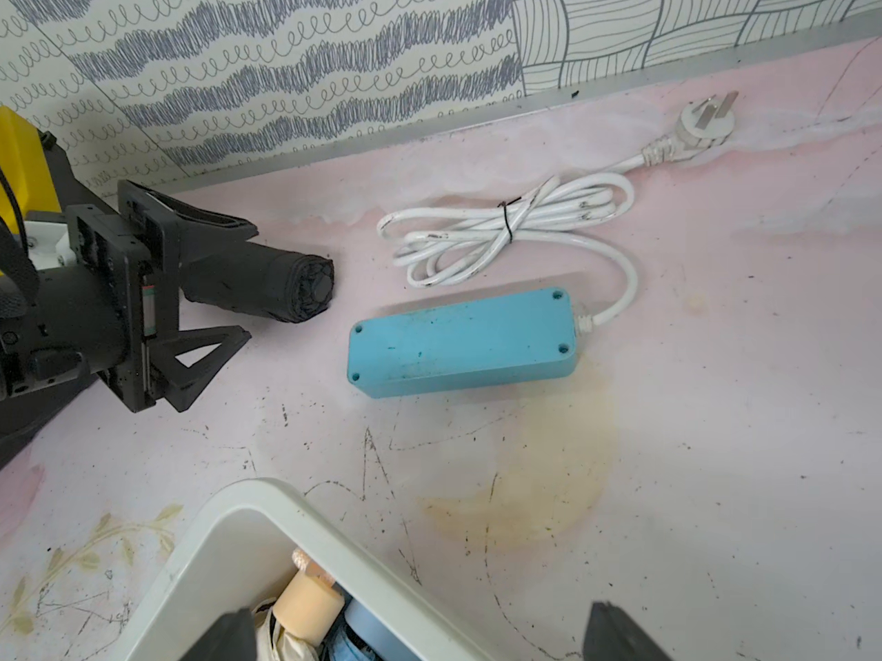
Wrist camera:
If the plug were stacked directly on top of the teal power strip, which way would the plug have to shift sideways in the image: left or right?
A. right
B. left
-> B
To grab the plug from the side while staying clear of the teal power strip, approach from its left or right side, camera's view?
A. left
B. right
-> B
